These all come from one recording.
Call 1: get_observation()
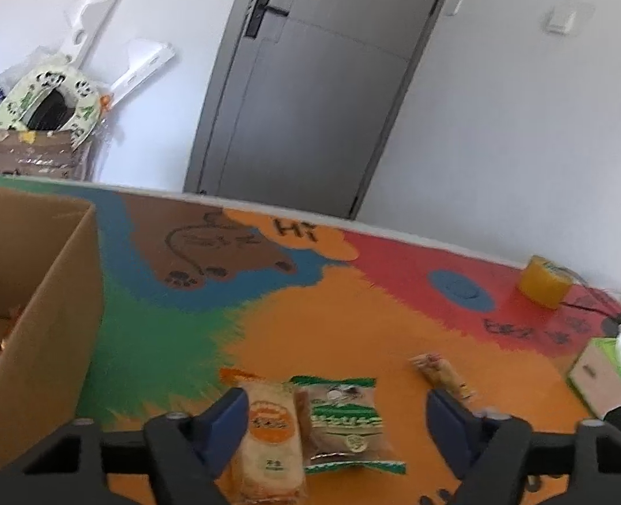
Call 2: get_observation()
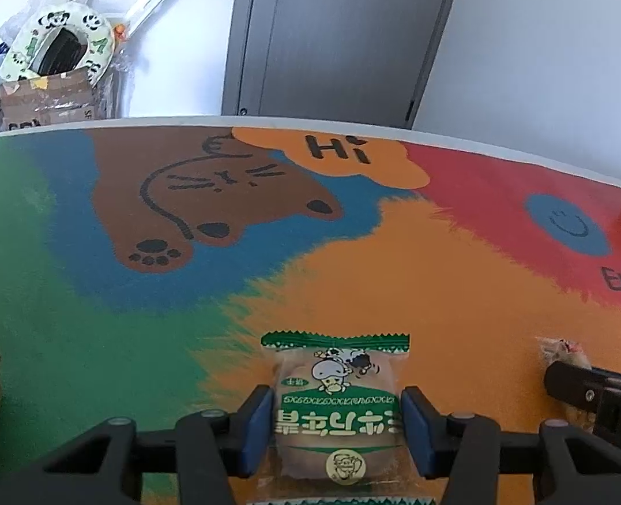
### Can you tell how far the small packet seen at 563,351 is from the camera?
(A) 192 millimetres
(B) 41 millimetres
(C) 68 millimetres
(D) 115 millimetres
A

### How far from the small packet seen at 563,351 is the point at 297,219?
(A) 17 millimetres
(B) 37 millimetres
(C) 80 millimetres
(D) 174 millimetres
D

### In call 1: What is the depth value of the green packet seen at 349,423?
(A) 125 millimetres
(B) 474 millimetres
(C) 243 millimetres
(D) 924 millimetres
C

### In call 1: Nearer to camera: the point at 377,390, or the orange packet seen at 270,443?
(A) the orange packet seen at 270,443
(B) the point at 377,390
A

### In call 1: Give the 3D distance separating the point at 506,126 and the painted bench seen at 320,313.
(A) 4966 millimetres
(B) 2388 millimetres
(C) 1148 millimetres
C

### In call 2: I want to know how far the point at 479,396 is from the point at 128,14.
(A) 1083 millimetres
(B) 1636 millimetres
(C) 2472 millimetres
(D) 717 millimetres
B

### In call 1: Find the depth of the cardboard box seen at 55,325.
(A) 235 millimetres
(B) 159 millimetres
B

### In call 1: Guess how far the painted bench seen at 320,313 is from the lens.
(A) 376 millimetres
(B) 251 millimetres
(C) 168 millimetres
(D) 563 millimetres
A

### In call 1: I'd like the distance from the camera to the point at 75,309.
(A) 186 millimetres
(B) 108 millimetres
A

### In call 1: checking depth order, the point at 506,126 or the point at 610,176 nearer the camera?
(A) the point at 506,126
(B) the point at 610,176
B

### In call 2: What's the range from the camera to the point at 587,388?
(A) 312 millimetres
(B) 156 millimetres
B

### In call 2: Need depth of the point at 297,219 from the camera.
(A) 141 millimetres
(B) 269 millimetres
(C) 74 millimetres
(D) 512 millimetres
B

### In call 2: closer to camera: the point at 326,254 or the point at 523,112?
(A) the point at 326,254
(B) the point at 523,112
A

